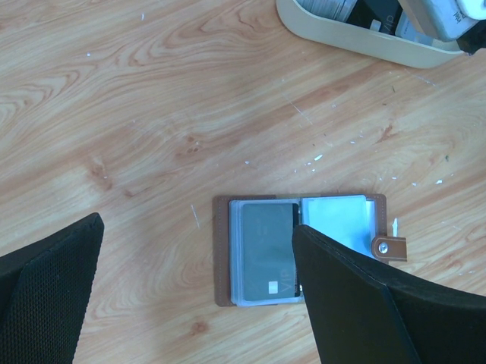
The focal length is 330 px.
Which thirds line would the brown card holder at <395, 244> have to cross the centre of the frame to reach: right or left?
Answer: left
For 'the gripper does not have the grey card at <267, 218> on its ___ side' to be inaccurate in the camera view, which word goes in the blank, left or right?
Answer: right
